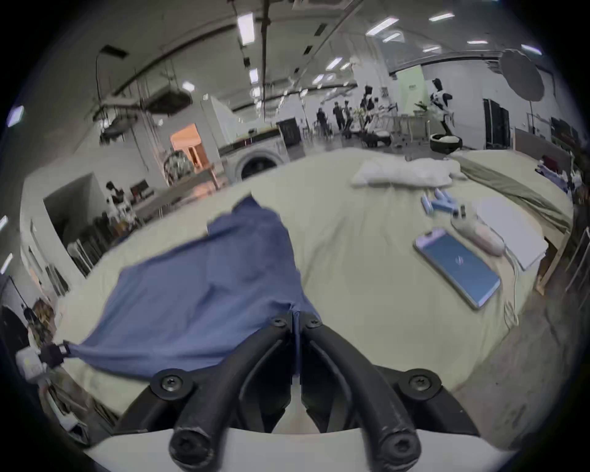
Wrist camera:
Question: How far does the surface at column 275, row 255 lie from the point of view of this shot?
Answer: 31.0 cm.

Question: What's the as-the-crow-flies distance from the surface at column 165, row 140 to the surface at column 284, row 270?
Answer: 745.0 cm.

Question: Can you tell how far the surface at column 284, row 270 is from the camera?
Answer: 27.6 cm.

